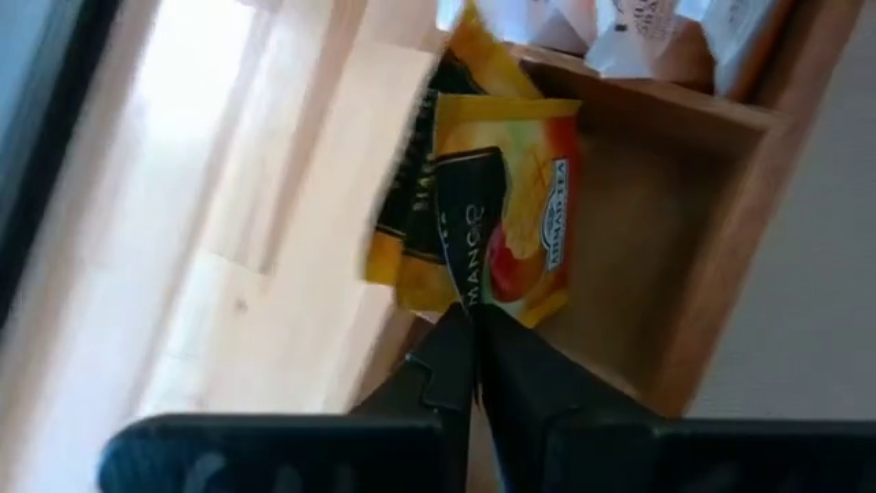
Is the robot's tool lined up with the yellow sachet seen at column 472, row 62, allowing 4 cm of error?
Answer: no
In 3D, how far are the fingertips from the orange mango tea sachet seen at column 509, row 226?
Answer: 26 mm
